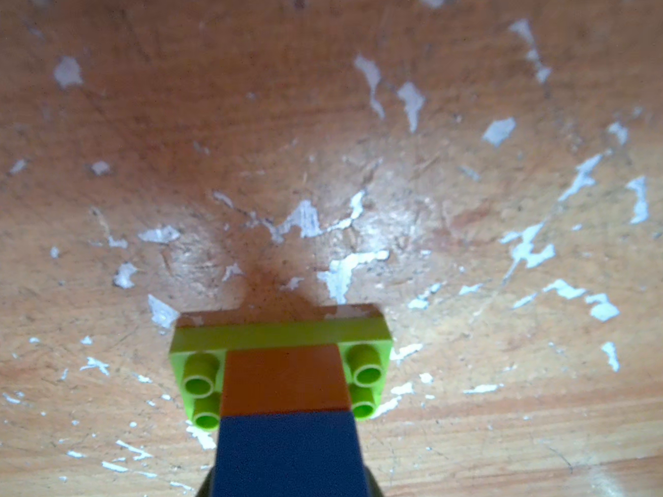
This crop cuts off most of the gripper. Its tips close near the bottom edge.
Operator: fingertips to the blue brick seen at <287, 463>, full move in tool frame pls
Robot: Right 0 mm, up 25 mm, back 14 mm.
